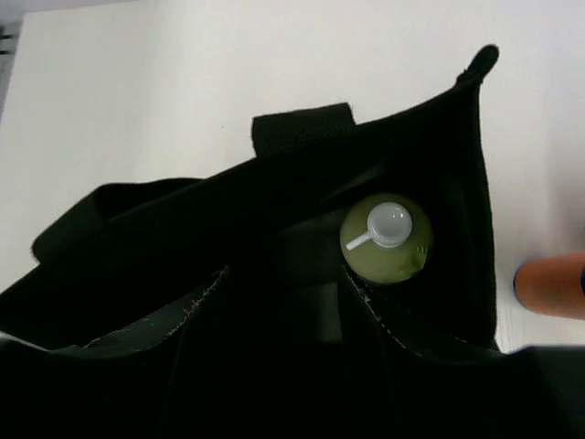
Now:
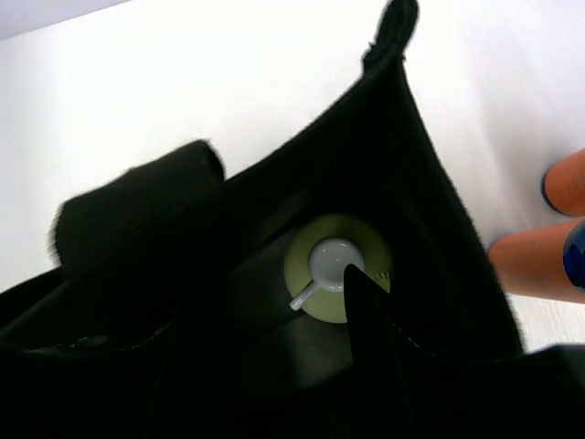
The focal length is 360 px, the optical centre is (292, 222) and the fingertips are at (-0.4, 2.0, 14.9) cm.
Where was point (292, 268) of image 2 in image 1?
[350, 223]
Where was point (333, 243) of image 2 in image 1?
[392, 205]
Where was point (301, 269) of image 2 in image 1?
[358, 223]
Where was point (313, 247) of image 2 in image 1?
[375, 206]
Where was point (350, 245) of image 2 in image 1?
[405, 211]
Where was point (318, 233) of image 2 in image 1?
[380, 199]
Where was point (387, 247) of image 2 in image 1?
[430, 227]
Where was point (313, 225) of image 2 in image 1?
[375, 196]
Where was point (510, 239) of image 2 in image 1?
[540, 261]
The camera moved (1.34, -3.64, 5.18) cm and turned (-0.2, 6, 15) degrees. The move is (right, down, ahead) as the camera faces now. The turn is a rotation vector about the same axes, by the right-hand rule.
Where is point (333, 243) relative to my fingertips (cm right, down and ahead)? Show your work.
Same point in image 1: (392, 205)
Lens distortion: small
With the camera's turn undone = (392, 205) rotated by (0.2, -6, -15) degrees = (345, 184)
Disparity in y = 184 - 243 = -59 px
Pixels from centre = 184 - 222 = -38 px
Depth = (focal length · move down - pixels from centre · move ahead) / disparity = (360 · (-3.64) - (-38) · 5.18) / (-59) = (-1310.4 - (-196.84)) / (-59) = -1113.56 / (-59) = 18.9 cm
Right of the camera = (x - centre x) · depth / focal length = (333 - 292) · 18.9 / 360 = 2.2 cm
Down from the camera = (y - centre y) · depth / focal length = (243 - 222) · 18.9 / 360 = 1.1 cm
Offset = (right, down, depth) - fingertips = (2.2, 1.1, 18.9) - (-0.4, 2.0, 14.9) = (2.6, -0.9, 4.0) cm
Between the fingers? no
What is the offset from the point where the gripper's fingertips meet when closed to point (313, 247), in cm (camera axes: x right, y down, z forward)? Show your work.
Same point in image 1: (375, 206)
Lens distortion: small
With the camera's turn undone = (375, 206) rotated by (0.2, -6, -15) degrees = (330, 189)
Disparity in y = 189 - 247 = -58 px
Pixels from centre = 189 - 222 = -33 px
Depth = (focal length · move down - pixels from centre · move ahead) / disparity = (360 · (-3.64) - (-33) · 5.18) / (-58) = (-1310.4 - (-170.94)) / (-58) = -1139.46 / (-58) = 19.6 cm
Right of the camera = (x - centre x) · depth / focal length = (313 - 292) · 19.6 / 360 = 1.1 cm
Down from the camera = (y - centre y) · depth / focal length = (247 - 222) · 19.6 / 360 = 1.4 cm
Offset = (right, down, depth) - fingertips = (1.1, 1.4, 19.6) - (-0.4, 2.0, 14.9) = (1.5, -0.6, 4.7) cm
Between the fingers? no
